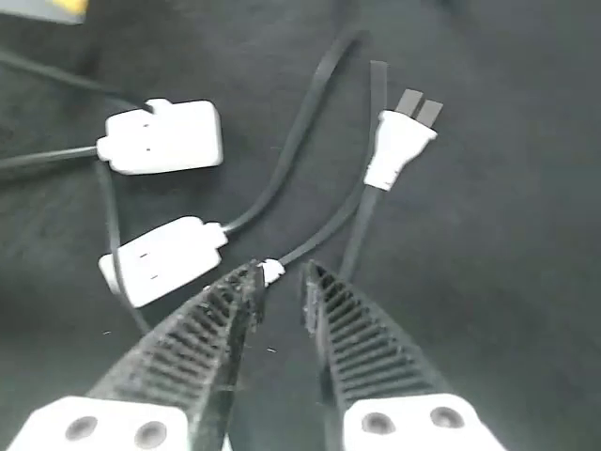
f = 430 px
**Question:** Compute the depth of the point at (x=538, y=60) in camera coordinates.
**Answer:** 23.5 centimeters.

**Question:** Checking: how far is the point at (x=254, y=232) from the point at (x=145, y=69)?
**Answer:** 10.1 centimeters.

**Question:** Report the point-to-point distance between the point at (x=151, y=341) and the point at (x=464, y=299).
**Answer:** 18.5 centimeters.

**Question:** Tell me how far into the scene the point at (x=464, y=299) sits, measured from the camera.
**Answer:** 23.2 centimeters.

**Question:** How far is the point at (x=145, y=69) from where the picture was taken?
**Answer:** 22.0 centimeters.

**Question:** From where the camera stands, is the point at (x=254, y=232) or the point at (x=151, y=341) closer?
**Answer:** The point at (x=151, y=341).

